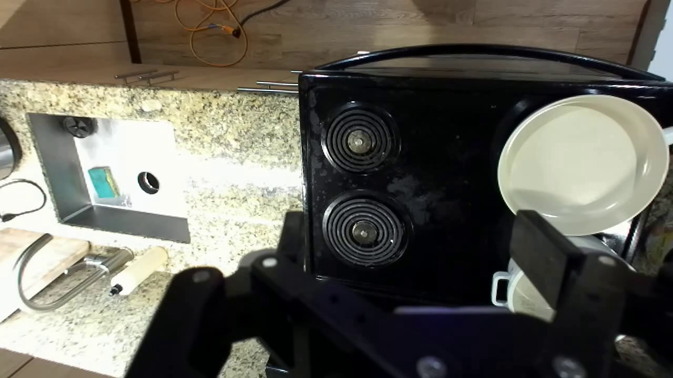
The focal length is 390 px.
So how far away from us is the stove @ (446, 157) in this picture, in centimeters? 81.8cm
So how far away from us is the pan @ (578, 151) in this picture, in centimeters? 74.7cm
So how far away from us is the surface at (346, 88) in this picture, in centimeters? 81.2cm
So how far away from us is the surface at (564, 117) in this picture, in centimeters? 72.6cm
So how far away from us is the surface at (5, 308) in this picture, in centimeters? 97.8cm
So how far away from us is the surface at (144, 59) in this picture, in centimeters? 190.5cm
